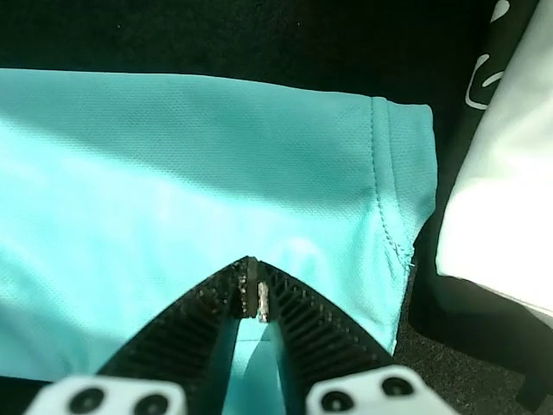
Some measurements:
the surface at [61, 184] or the surface at [142, 384] in front - The surface at [142, 384].
the surface at [142, 384]–the surface at [98, 68] distance - 168 millimeters.
the surface at [477, 92] depth (from camera) - 188 millimeters.
